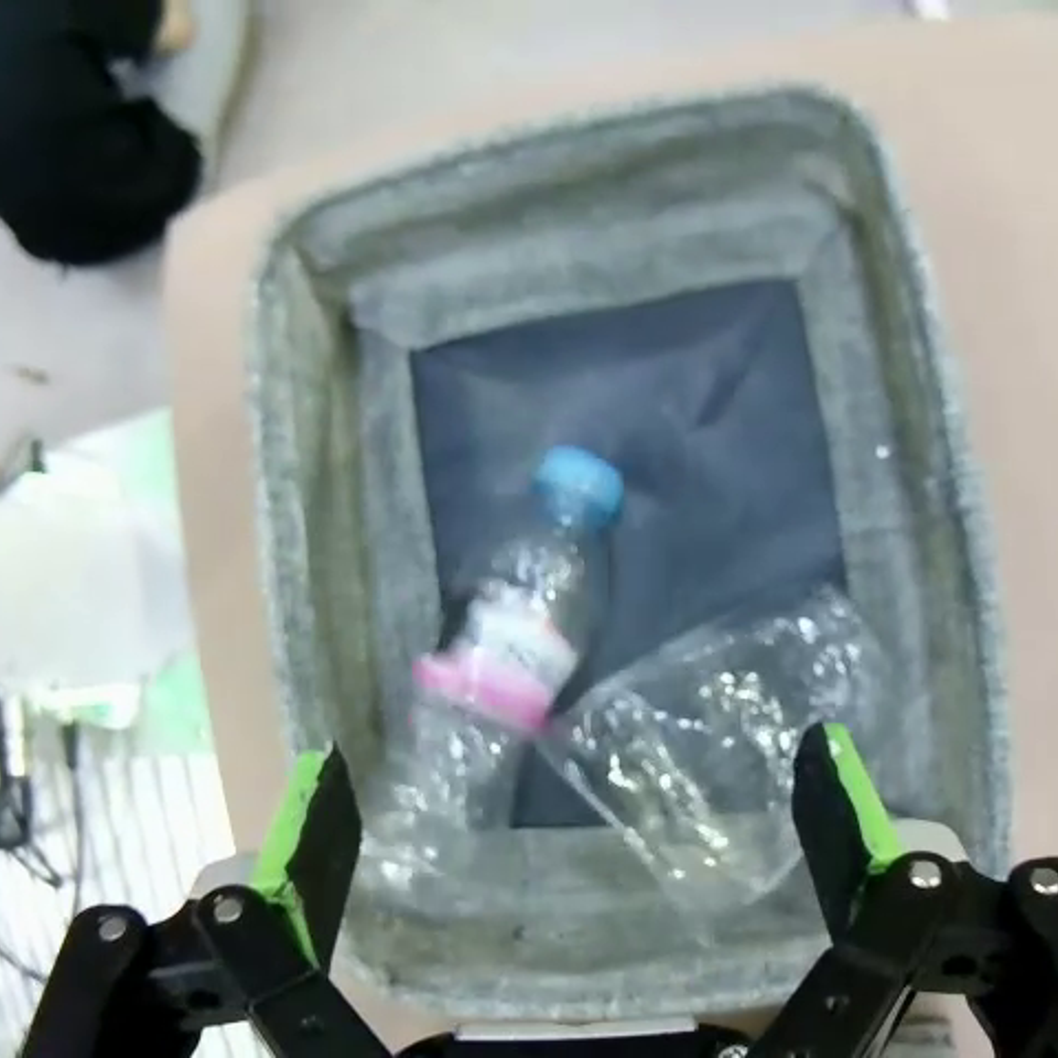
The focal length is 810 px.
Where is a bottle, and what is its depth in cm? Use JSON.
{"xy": [488, 688], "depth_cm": 27.0}
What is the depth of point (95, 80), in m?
1.12
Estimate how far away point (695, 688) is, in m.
0.30
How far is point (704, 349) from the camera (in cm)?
30.7
